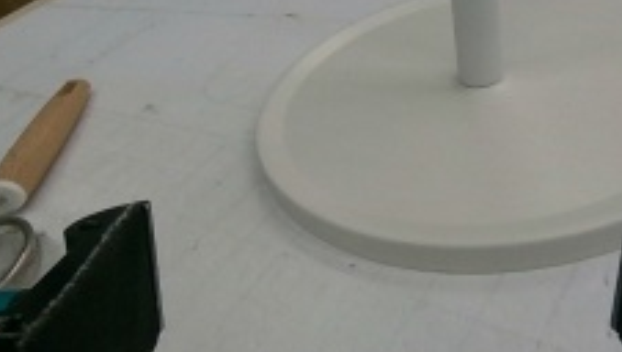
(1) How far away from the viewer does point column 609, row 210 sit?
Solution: 191 millimetres.
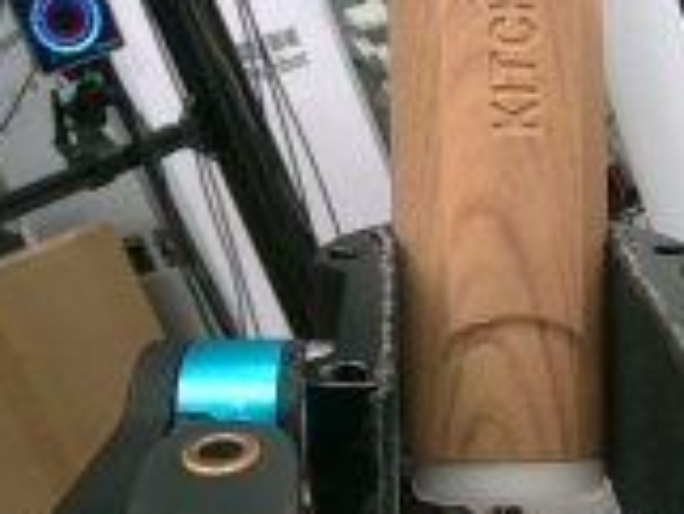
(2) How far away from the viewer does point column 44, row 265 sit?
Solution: 2045 millimetres.
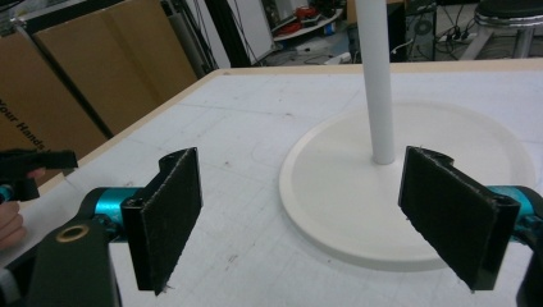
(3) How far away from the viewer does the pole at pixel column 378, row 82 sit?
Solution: 210 millimetres.
